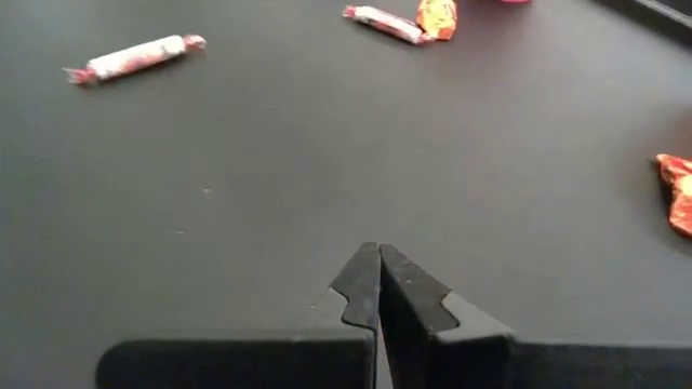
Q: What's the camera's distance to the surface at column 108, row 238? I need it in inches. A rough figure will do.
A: The camera is 7 inches from the surface at column 108, row 238.
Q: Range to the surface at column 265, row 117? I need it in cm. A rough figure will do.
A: 24 centimeters from the camera.
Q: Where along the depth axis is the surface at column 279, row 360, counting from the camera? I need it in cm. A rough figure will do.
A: 3 centimeters, roughly.
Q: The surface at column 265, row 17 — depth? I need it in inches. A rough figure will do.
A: 12 inches.
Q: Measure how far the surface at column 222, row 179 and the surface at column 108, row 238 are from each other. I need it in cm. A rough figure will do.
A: About 6 centimeters apart.
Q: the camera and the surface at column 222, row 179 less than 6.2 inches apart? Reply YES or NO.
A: NO.
